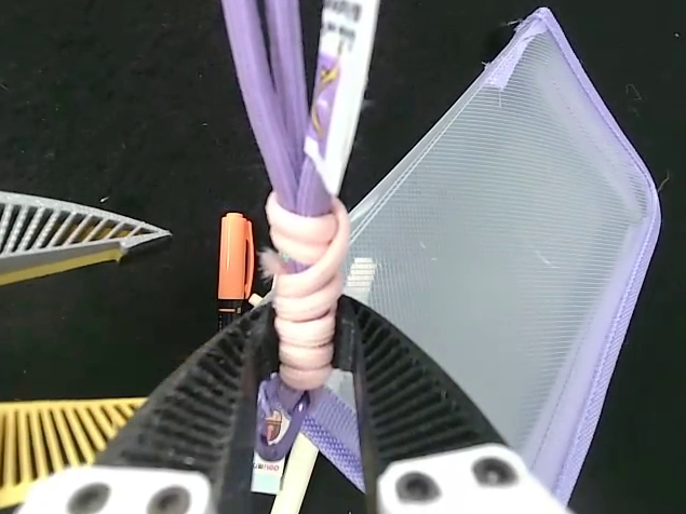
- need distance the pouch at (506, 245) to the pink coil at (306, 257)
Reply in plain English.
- A straight line from the pouch at (506, 245) to the pink coil at (306, 257) would be 14.5 cm long.
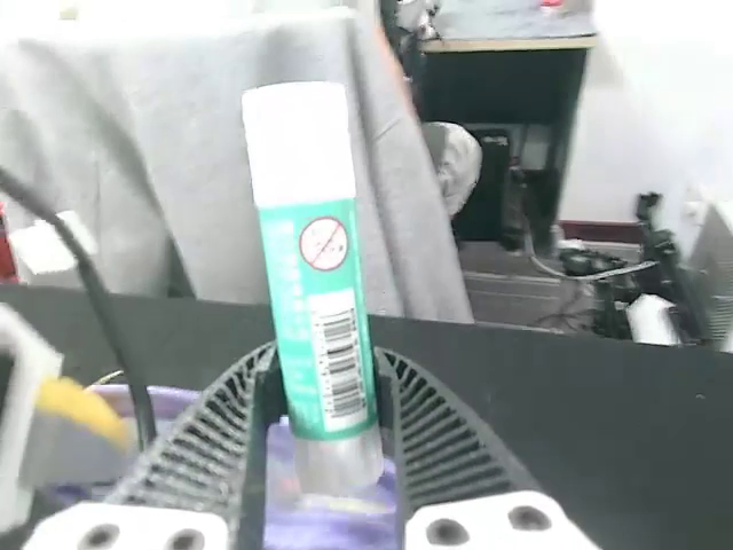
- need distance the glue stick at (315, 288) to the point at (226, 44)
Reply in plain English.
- A straight line from the glue stick at (315, 288) to the point at (226, 44) would be 50.5 cm long.
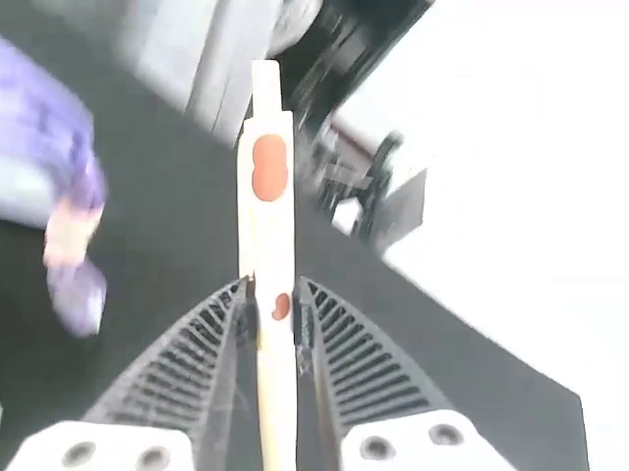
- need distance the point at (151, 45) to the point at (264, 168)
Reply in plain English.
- A straight line from the point at (151, 45) to the point at (264, 168) would be 59.0 cm long.
